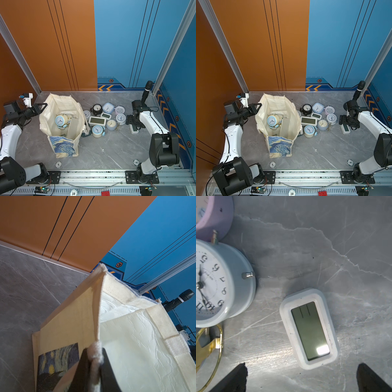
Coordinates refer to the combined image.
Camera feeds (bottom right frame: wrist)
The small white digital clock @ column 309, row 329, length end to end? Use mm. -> 88 millimetres
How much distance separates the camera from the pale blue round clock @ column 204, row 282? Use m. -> 0.126 metres
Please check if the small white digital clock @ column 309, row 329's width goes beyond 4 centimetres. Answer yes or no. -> yes
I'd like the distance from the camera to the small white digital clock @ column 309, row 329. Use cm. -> 14.5 centimetres
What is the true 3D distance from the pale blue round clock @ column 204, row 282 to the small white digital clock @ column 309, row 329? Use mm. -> 121 millimetres
